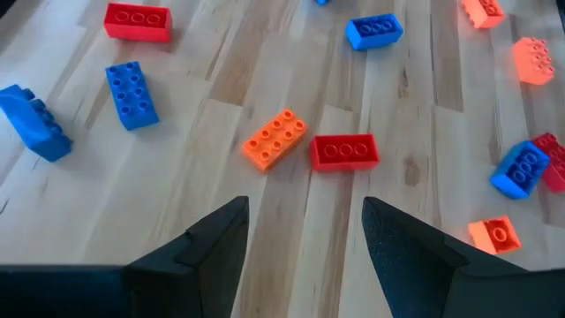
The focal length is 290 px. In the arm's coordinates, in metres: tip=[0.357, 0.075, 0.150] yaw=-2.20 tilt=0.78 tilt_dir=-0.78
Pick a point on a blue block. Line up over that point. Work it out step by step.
Blue block: pixel (138, 116)
Spot straight below the gripper: (271, 256)
Offset right in the image: about -0.130 m
Offset up in the image: about 0.122 m
Image right, in the arm's axes = (cos(yaw), sin(yaw)) = (cos(-2.20), sin(-2.20)) = (-0.589, -0.808)
Image up, in the arm's axes = (-sin(yaw), cos(yaw)) = (0.808, -0.589)
Move = offset right * image right + offset up * image up = -0.130 * (-0.589, -0.808) + 0.122 * (0.808, -0.589) = (0.175, 0.033) m
New position = tip + move = (0.357, 0.075) + (0.175, 0.033) = (0.532, 0.108) m
Length of the move = sqrt(0.175^2 + 0.033^2) = 0.178 m
Lined up already (within 0.02 m)? 0.178 >= 0.02, so no
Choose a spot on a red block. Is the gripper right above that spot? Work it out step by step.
Red block: pixel (340, 151)
Spot straight below the gripper: (271, 256)
Offset right in the image: about 0.065 m
Offset up in the image: about 0.096 m
Image right, in the arm's axes = (cos(yaw), sin(yaw)) = (cos(-2.20), sin(-2.20)) = (-0.589, -0.808)
Image up, in the arm's axes = (-sin(yaw), cos(yaw)) = (0.808, -0.589)
Move = offset right * image right + offset up * image up = 0.065 * (-0.589, -0.808) + 0.096 * (0.808, -0.589) = (0.039, -0.109) m
New position = tip + move = (0.357, 0.075) + (0.039, -0.109) = (0.396, -0.034) m
Length of the move = sqrt(0.039^2 + (-0.109)^2) = 0.116 m
Lined up (within 0.02 m)? 0.116 >= 0.02, so no
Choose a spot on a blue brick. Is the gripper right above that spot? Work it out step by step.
Blue brick: pixel (515, 177)
Spot straight below the gripper: (271, 256)
Offset right in the image: about 0.258 m
Offset up in the image: about 0.079 m
Image right, in the arm's axes = (cos(yaw), sin(yaw)) = (cos(-2.20), sin(-2.20)) = (-0.589, -0.808)
Image up, in the arm's axes = (-sin(yaw), cos(yaw)) = (0.808, -0.589)
Move = offset right * image right + offset up * image up = 0.258 * (-0.589, -0.808) + 0.079 * (0.808, -0.589) = (-0.088, -0.255) m
New position = tip + move = (0.357, 0.075) + (-0.088, -0.255) = (0.269, -0.180) m
Length of the move = sqrt((-0.088)^2 + (-0.255)^2) = 0.270 m
Lined up (within 0.02 m)? 0.270 >= 0.02, so no
